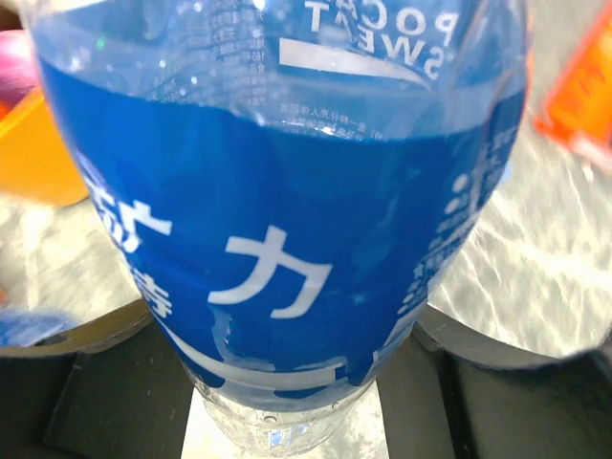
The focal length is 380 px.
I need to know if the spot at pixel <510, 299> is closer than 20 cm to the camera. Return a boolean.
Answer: false
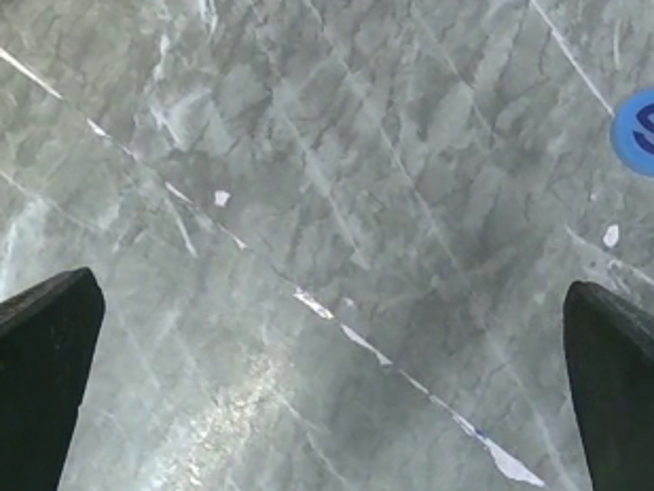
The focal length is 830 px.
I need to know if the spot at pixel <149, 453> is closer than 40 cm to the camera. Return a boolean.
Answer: true
